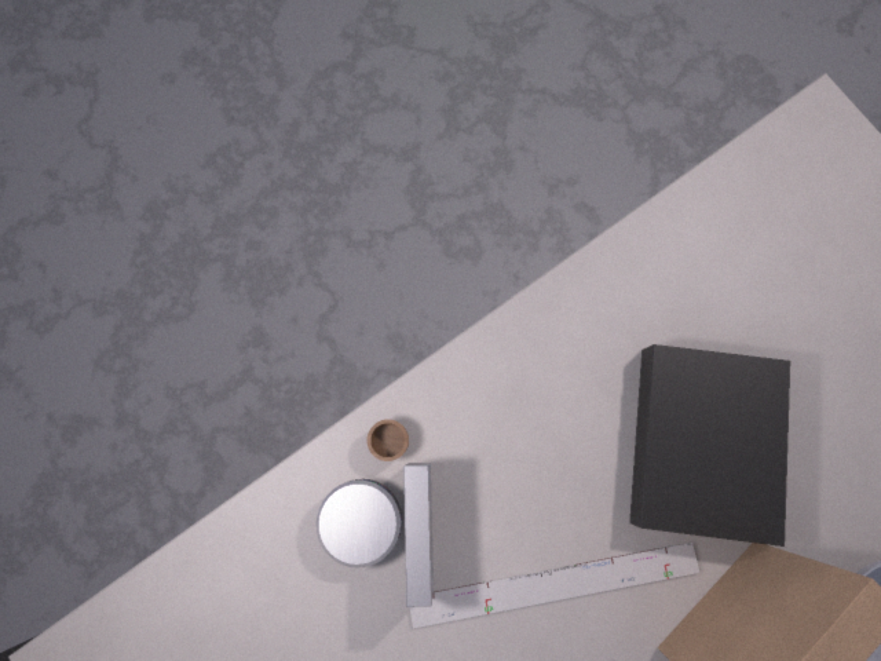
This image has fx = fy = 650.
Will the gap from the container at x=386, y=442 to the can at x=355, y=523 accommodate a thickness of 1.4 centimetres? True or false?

True.

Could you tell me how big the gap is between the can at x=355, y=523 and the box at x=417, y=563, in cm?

About 0.8 centimetres.

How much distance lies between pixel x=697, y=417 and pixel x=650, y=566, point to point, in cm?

About 16.1 centimetres.

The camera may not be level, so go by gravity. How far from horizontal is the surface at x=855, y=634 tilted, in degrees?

About 0°.

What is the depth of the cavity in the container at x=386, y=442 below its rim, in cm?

About 2.6 centimetres.

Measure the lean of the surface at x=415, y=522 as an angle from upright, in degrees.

About 90°.

